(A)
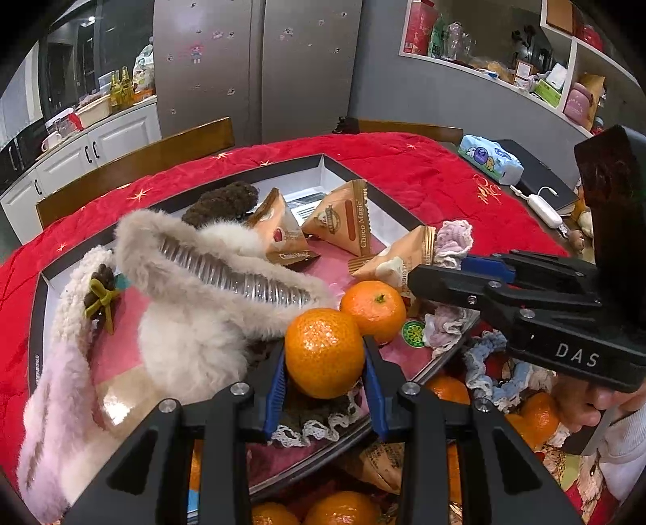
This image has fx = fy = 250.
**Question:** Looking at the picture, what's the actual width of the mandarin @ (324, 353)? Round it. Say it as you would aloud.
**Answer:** Three centimetres

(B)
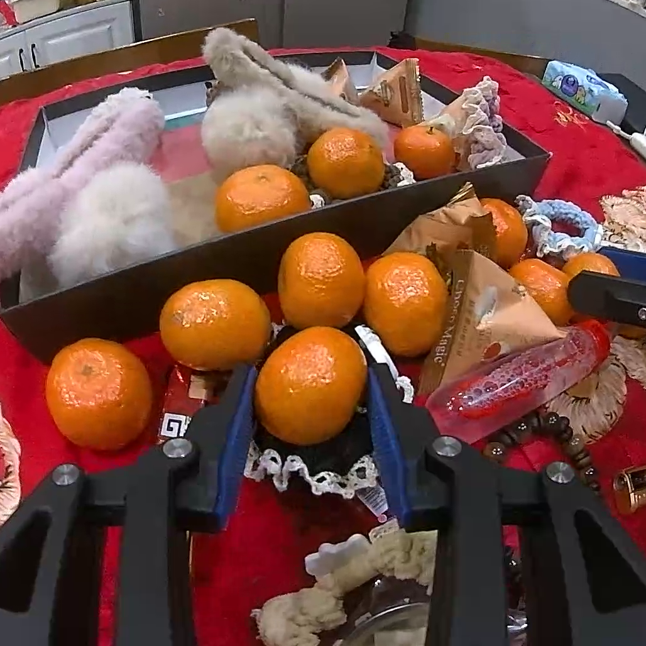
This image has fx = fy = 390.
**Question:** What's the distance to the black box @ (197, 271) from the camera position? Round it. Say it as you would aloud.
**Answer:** Fourteen centimetres

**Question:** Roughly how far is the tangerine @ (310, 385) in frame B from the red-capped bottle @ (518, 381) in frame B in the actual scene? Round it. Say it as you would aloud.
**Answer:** Eight centimetres

